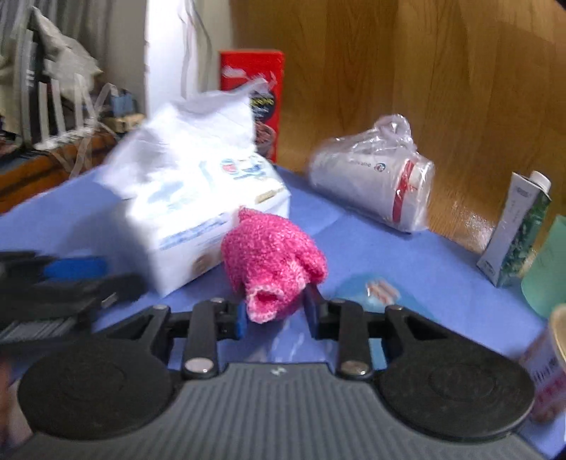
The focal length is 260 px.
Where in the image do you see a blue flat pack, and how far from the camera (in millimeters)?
(371,294), 168 millimeters

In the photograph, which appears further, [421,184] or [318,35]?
[318,35]

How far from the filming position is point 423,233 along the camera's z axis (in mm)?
285

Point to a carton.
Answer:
(517, 230)

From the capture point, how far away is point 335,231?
0.920ft

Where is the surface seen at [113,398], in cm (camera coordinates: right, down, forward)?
(-3.6, 3.6, 4.0)

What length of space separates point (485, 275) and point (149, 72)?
73.5 centimetres

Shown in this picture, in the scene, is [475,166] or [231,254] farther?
[475,166]

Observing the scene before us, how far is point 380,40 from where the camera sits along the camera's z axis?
0.917 ft

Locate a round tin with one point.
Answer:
(552, 361)

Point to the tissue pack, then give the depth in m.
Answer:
[198,191], 0.201 m

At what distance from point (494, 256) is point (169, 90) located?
2.323ft

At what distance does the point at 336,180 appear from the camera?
31.4cm

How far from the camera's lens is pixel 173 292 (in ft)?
0.637

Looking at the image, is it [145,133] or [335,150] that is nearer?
[145,133]

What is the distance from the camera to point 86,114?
0.481 m

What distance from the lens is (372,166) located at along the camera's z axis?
0.282 meters

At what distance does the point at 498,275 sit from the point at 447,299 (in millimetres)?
82

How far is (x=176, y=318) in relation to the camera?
8.5 cm

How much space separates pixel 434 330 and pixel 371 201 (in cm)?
23.3

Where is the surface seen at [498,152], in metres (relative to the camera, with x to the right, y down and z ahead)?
(0.279, -0.102, 0.240)
